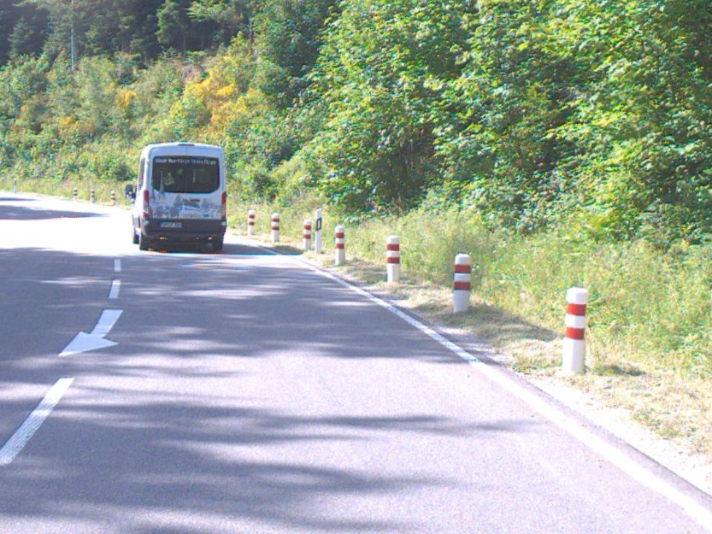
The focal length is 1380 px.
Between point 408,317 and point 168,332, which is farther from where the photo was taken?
point 408,317

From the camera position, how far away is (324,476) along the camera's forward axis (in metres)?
7.65

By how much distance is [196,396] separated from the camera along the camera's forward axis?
34.4 ft

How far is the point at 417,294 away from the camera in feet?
65.7

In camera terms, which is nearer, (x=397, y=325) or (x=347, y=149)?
(x=397, y=325)

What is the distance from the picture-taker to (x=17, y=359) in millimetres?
12579

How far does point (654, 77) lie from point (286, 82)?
47.4 meters

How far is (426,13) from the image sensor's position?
31.1 meters

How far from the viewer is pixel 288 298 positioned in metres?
19.8

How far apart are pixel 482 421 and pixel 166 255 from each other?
71.4ft

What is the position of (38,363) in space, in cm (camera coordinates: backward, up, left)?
(-1230, -83, 284)

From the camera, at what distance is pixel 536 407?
10340 millimetres

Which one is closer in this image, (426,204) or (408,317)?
(408,317)

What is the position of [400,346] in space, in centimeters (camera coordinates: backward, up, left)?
(-1413, -77, -45)

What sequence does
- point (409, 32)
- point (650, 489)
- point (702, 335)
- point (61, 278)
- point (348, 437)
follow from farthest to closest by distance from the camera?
point (409, 32), point (61, 278), point (702, 335), point (348, 437), point (650, 489)

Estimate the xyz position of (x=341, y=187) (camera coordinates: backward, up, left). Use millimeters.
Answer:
(-36898, 2037, 397)

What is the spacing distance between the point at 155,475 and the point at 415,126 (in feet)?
81.6

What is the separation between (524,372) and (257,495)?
564 cm

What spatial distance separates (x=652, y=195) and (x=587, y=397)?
9.31 metres

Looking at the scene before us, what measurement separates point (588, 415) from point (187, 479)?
363cm

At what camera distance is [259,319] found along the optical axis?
16648mm

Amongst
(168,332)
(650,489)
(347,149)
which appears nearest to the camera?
(650,489)

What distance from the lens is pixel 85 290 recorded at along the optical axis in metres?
20.8
